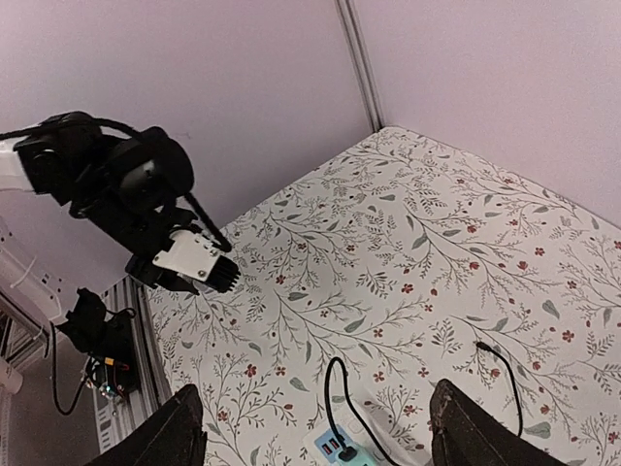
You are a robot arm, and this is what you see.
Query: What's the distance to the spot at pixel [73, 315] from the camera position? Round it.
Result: about 41 centimeters
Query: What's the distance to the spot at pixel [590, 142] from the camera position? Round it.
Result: about 36 centimeters
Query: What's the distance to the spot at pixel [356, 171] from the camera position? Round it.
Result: about 70 centimeters
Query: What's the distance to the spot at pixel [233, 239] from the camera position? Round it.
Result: about 66 centimeters
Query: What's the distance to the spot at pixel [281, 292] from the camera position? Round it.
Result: about 52 centimeters
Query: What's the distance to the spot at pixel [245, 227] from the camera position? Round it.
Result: about 68 centimeters
